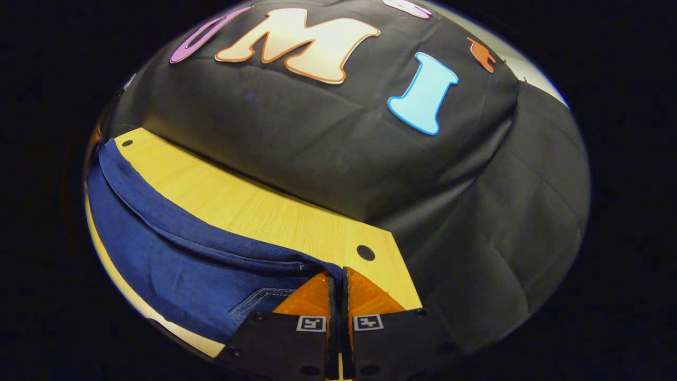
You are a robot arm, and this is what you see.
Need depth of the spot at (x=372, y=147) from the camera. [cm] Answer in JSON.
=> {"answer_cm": 39.7}
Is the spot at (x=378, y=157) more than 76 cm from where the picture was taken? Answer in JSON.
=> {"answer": false}
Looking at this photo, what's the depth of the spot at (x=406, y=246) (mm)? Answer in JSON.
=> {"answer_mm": 658}
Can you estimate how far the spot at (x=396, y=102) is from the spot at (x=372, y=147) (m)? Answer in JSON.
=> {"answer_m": 0.150}
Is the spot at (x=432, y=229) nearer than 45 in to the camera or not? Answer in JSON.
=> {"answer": true}
